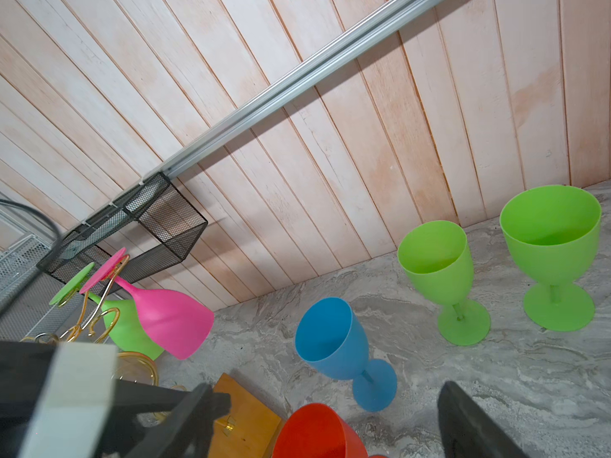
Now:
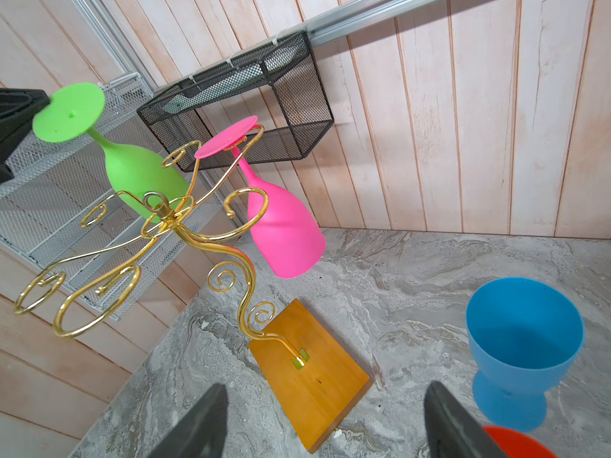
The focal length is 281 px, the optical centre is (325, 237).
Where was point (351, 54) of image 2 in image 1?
[205, 173]
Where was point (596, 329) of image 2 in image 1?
[420, 309]
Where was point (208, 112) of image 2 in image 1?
[111, 241]
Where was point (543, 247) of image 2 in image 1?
[388, 260]
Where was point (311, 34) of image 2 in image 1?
[167, 171]
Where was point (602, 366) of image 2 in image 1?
[425, 334]
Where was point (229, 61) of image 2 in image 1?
[112, 203]
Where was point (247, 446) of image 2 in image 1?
out of view
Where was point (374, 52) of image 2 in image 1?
[220, 168]
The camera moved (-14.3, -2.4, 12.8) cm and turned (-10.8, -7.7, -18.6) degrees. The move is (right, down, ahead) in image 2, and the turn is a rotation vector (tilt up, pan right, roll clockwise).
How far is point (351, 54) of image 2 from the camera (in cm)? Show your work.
Same point in image 1: (205, 173)
Lens distortion: small, but non-square pixels can throw off triangulation
Estimated depth ≈ 44.2 cm
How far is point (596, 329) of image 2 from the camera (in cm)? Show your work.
Same point in image 1: (420, 309)
Lens distortion: small
Without the rotation = (420, 309) rotated by (10.8, 7.7, 18.6) degrees = (439, 290)
Disparity in x = 439 - 596 = -157 px
Pixels from centre = 439 - 325 = 114 px
Depth = (focal length · move right - pixels from centre · move ahead) / disparity = (281 · (-14.3) - 114 · 12.8) / (-157) = (-4018.3 - 1459.2) / (-157) = -5477.5 / (-157) = 34.9 cm
